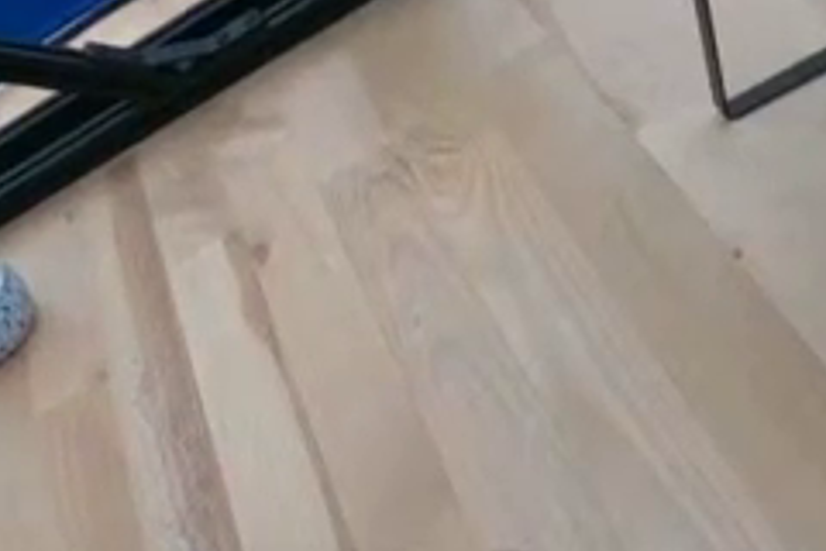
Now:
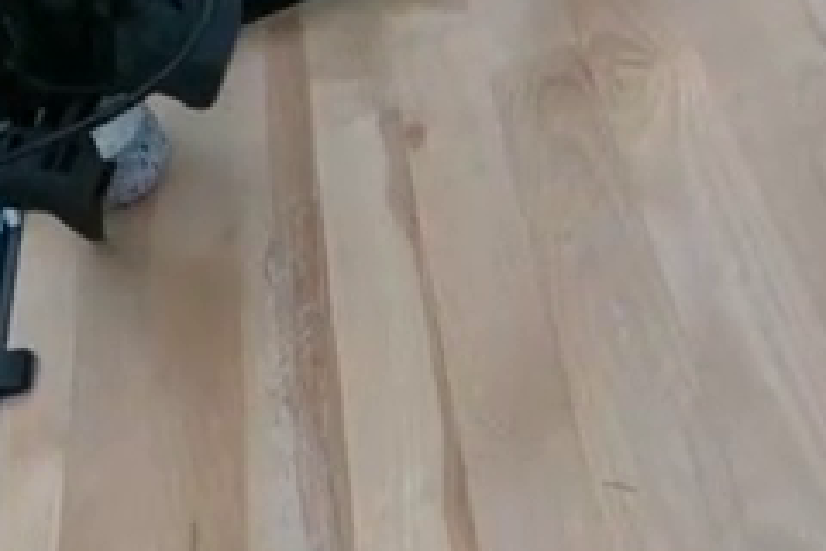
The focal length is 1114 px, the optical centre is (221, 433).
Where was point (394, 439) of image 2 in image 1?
[290, 548]
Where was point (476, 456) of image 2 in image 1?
[370, 550]
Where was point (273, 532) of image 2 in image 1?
out of view
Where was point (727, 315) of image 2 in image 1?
[574, 370]
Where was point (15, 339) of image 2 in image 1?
out of view
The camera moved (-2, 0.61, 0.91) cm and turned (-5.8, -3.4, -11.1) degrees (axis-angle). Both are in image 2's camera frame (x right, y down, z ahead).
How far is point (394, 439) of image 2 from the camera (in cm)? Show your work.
Same point in image 1: (290, 548)
Lens distortion: small
Without the rotation = (290, 548) rotated by (5.8, 3.4, 11.1) degrees = (343, 453)
Shift in x = 343 - 394 = -51 px
Pixels from centre = 343 - 221 = 122 px
Depth = (focal length * move right - pixels from centre * move ahead) / shift = (1114 * (-2) - 122 * 0.91) / (-51) = (-2228 - 111.02) / (-51) = -2339.02 / (-51) = 45.9 cm
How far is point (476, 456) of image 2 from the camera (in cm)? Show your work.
Same point in image 1: (370, 550)
Lens distortion: small
Without the rotation = (370, 550) rotated by (5.8, 3.4, 11.1) degrees = (422, 471)
Shift in x = 422 - 476 = -54 px
Pixels from centre = 422 - 221 = 201 px
Depth = (focal length * move right - pixels from centre * move ahead) / shift = (1114 * (-2) - 201 * 0.91) / (-54) = (-2228 - 182.91) / (-54) = -2410.91 / (-54) = 44.6 cm
